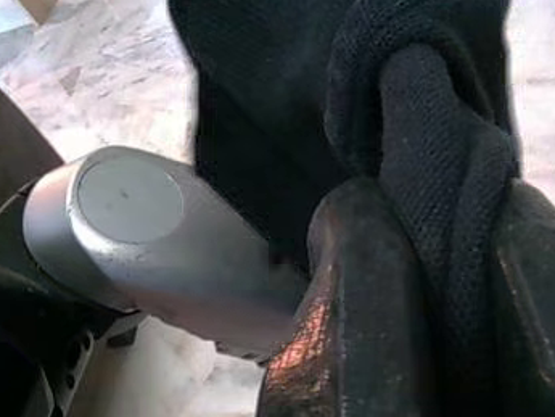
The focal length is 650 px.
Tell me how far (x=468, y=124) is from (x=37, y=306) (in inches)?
9.97

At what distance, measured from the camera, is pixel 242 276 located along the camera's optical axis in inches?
12.12

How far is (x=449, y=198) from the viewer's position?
0.073 metres

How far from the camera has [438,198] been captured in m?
0.073

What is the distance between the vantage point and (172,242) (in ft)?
0.960

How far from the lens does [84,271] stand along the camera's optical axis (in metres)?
0.291

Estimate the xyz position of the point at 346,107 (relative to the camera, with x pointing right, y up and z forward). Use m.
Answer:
(0.010, 0.015, 0.095)

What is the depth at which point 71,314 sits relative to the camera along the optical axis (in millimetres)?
306

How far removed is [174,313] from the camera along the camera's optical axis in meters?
0.309

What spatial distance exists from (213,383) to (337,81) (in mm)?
995

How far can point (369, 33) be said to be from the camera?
90 mm

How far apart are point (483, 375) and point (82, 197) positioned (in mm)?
248

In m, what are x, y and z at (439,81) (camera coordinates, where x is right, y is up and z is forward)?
(0.021, 0.017, 0.084)

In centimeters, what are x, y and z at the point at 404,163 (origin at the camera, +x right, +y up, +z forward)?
(1.6, 0.6, 7.8)

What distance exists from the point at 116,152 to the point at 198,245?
0.180ft

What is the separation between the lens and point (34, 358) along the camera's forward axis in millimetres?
286

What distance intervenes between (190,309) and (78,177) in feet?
0.249
